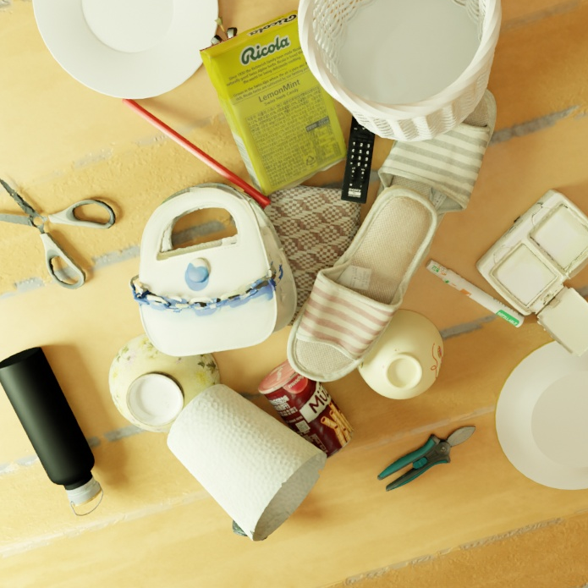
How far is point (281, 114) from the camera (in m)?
0.85
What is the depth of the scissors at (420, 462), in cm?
105.7
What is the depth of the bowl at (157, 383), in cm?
99.2
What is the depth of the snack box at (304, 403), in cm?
100.1
